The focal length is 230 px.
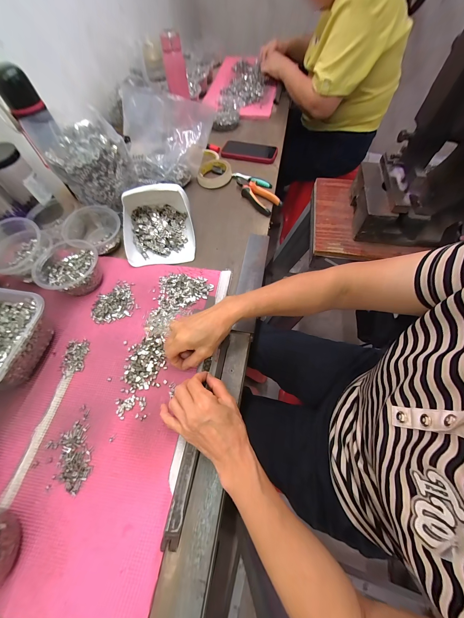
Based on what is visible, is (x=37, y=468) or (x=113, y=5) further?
(x=113, y=5)

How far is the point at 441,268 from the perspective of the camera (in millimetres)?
257

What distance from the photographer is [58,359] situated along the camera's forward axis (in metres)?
0.399

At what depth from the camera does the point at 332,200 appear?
0.641m

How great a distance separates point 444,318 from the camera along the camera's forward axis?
0.244 m

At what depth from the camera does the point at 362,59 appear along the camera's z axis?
71.6cm

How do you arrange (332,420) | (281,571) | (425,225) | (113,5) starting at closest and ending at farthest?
(281,571)
(332,420)
(425,225)
(113,5)

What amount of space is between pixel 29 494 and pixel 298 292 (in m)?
0.480

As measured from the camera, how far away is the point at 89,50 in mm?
640

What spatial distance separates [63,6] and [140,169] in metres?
0.442

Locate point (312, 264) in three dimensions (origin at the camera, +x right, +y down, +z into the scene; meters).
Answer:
(0.216, -0.120, 0.604)

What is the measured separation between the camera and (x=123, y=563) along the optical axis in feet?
0.899

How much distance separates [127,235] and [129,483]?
46.1cm

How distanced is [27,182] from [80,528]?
66.2cm

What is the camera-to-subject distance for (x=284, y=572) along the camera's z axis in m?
0.233

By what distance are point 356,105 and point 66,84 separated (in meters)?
0.967

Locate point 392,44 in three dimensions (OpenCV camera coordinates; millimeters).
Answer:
(518, -856, 729)

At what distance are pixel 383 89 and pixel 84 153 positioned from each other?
1029 millimetres

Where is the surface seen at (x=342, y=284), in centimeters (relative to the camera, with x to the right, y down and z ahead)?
(17.4, -3.9, 35.6)

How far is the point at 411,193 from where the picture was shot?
1.633 feet

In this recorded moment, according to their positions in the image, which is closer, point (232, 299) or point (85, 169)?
point (232, 299)

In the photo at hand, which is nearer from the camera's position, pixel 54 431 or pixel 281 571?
pixel 281 571

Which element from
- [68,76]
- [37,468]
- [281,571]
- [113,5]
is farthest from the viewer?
[113,5]
